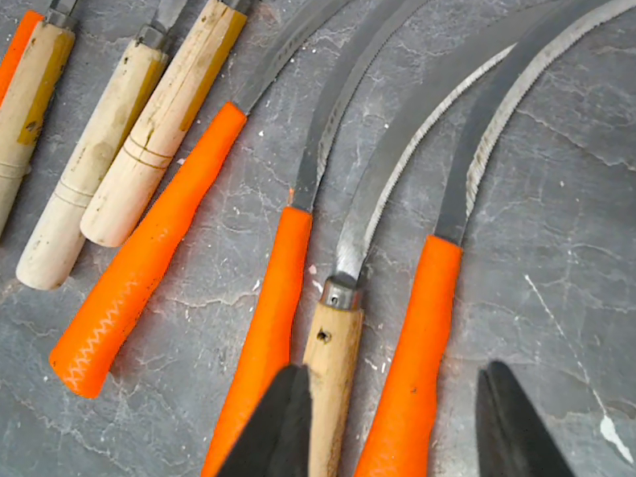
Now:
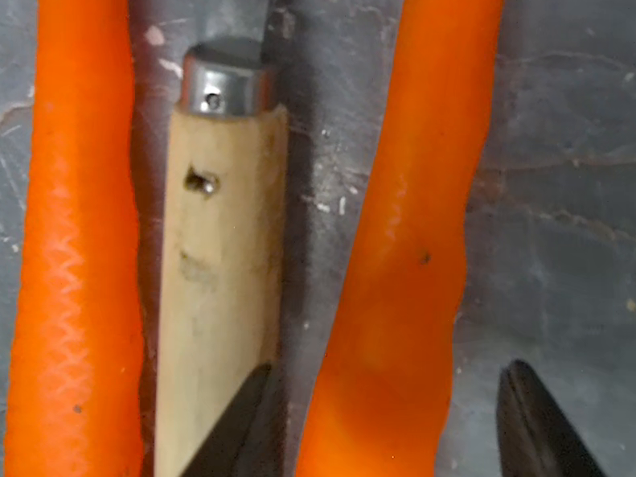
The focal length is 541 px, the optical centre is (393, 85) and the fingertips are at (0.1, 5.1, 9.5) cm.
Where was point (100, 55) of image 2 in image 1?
[291, 275]
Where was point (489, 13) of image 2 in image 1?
[450, 279]
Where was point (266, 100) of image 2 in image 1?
[355, 305]
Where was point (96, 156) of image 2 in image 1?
[279, 321]
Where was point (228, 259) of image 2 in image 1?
[329, 375]
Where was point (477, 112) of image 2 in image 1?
[444, 325]
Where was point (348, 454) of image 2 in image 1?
out of view
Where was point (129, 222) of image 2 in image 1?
[285, 357]
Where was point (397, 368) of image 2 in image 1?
[399, 448]
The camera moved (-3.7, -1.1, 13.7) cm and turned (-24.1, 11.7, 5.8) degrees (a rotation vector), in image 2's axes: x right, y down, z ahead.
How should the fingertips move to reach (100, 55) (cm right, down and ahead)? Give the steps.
In image 1: (291, 275)
Lens distortion: small
Corrected for the turn = (291, 275) rotated by (24.1, -11.7, -5.8) degrees = (188, 58)
Disparity in x = 188 - 100 = 88 px
Pixels from centre = 188 - 393 = -205 px
Depth = (focal length * move right - pixels from centre * move ahead) / disparity = (541 * (-3.7) - (-205) * 13.7) / 88 = (-2001.7 - (-2808.5)) / 88 = 806.8 / 88 = 9.2 cm
Right of the camera = (x - centre x) * depth / focal length = (100 - 393) * 9.2 / 541 = -5.0 cm
Down from the camera = (y - centre y) * depth / focal length = (55 - 85) * 9.2 / 541 = -0.5 cm
From the fingertips = (right, down, depth) - fingertips = (-5.0, -0.5, 9.2) - (0.1, 5.1, 9.5) = (-5.1, -5.6, -0.3) cm
Would closing now pinch that exact spot? no
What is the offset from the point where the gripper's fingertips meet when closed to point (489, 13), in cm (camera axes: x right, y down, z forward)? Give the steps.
In image 1: (450, 279)
Lens distortion: small
Corrected for the turn = (450, 279) rotated by (24.1, -11.7, -5.8) degrees = (345, 42)
Disparity in x = 345 - 489 = -144 px
Pixels from centre = 345 - 393 = -48 px
Depth = (focal length * move right - pixels from centre * move ahead) / disparity = (541 * (-3.7) - (-48) * 13.7) / (-144) = (-2001.7 - (-657.6)) / (-144) = -1344.1 / (-144) = 9.3 cm
Right of the camera = (x - centre x) * depth / focal length = (489 - 393) * 9.3 / 541 = 1.7 cm
Down from the camera = (y - centre y) * depth / focal length = (13 - 85) * 9.3 / 541 = -1.2 cm
From the fingertips = (right, down, depth) - fingertips = (1.7, -1.2, 9.3) - (0.1, 5.1, 9.5) = (1.6, -6.3, -0.2) cm
Would closing now pinch that exact spot? no
